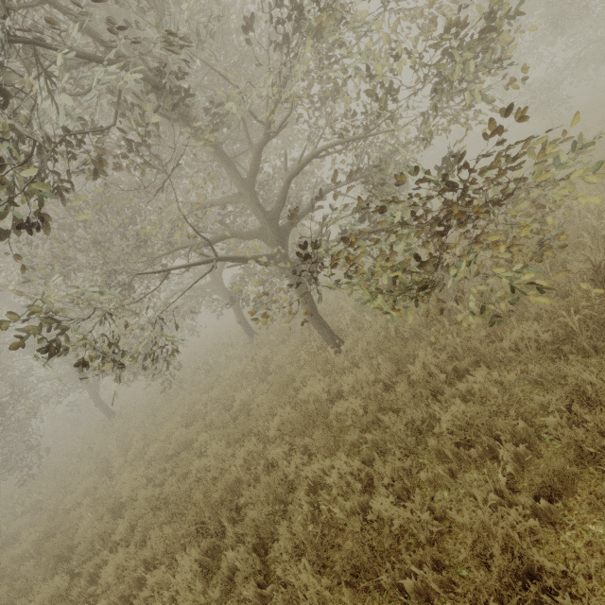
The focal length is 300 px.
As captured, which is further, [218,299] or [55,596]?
[218,299]

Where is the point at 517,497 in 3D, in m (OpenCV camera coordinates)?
(1.91, 1.74, 2.69)

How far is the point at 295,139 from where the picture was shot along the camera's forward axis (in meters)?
9.95

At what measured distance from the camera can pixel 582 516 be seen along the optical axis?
2.57 meters

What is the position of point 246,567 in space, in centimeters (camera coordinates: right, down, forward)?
(-68, 320, 366)

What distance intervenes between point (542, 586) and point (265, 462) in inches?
162

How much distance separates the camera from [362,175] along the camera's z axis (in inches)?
285

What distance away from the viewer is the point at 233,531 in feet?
14.4

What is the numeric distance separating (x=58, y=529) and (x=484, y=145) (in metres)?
30.3

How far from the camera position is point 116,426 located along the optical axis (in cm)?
1349

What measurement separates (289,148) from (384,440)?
9.78m

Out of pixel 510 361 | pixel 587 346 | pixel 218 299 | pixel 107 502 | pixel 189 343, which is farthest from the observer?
pixel 189 343

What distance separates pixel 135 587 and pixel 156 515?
4.67ft

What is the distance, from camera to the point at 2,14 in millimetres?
2559

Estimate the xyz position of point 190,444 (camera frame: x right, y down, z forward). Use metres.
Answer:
(-2.91, 3.69, 7.85)

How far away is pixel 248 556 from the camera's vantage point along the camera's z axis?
382cm

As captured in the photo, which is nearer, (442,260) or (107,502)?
(442,260)

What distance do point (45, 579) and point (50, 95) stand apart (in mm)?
8600

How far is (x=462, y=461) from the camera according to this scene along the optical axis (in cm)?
357

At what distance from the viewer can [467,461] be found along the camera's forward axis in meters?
3.51

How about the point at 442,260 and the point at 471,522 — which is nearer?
the point at 471,522

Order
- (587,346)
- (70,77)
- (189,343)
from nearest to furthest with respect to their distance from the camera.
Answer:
(587,346), (70,77), (189,343)

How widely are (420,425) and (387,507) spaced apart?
3.87 feet
